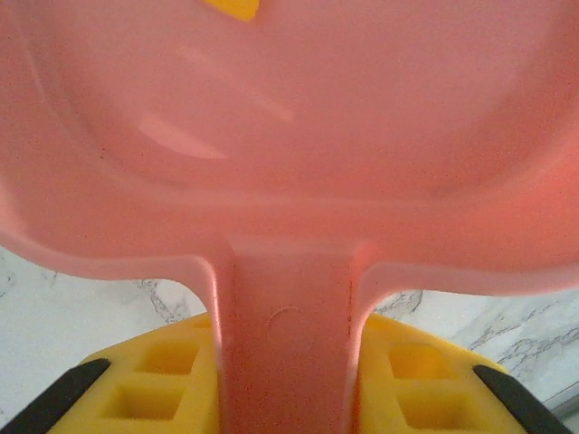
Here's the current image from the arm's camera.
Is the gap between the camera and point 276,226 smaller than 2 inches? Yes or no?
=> No.
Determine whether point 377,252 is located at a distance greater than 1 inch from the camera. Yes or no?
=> Yes.
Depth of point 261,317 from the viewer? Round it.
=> ~3 inches.
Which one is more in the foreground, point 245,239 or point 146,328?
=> Point 245,239.
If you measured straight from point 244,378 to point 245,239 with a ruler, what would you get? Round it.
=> ~1 inch.
